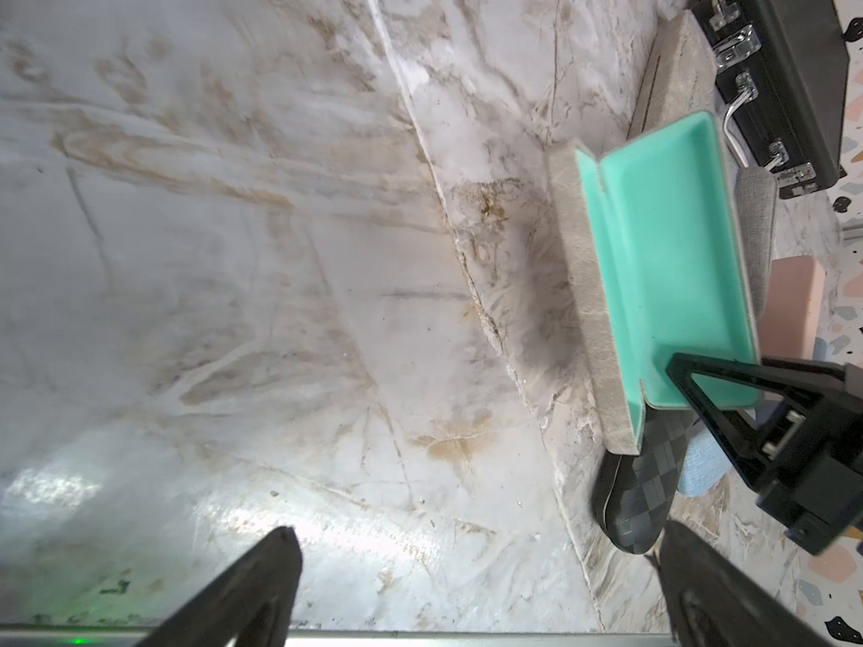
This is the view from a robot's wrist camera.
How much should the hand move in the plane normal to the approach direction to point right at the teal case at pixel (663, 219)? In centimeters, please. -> 11 centimetres to the right, 5 centimetres up
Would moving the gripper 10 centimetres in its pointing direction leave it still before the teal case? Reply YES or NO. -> YES
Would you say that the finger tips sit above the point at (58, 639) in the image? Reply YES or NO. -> YES
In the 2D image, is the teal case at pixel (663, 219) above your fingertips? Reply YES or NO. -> YES
